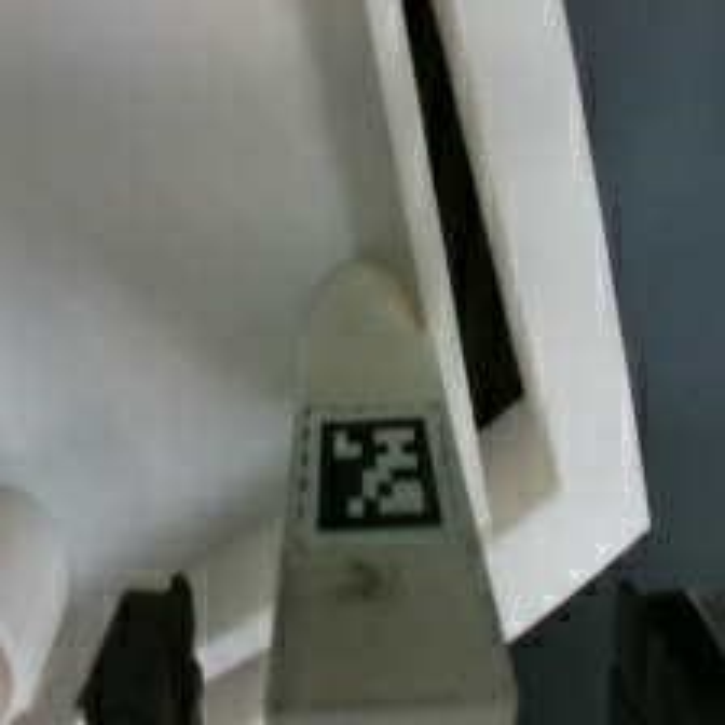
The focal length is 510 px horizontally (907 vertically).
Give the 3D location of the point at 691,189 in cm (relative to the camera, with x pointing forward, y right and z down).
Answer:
(14.3, 9.0, -2.6)

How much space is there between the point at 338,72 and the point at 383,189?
0.066ft

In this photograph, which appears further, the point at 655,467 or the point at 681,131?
the point at 655,467

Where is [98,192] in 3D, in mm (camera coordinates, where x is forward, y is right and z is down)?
(132, -69, -24)

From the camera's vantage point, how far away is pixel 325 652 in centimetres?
6.4

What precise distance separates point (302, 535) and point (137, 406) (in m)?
0.089

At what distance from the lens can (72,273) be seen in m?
0.136

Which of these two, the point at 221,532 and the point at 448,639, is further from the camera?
the point at 221,532

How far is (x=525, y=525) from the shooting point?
132 millimetres

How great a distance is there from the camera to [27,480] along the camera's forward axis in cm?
14.9

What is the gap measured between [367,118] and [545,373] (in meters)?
0.057

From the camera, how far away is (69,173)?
0.428 feet

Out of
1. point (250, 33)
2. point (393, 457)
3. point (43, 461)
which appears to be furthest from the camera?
point (43, 461)

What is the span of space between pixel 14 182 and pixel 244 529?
0.080 m

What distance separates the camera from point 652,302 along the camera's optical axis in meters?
0.150

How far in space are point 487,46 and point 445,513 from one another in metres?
0.056

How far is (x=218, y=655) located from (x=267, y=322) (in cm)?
5.1

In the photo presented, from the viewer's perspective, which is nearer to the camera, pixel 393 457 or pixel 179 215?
pixel 393 457

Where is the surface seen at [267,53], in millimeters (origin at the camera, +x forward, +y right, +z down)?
(126, -25, -42)

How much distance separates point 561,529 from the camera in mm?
133

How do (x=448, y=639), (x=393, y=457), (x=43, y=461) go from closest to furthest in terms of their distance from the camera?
(x=448, y=639), (x=393, y=457), (x=43, y=461)

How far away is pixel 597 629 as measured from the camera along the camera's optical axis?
0.179 meters

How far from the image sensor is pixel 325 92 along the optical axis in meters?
0.129
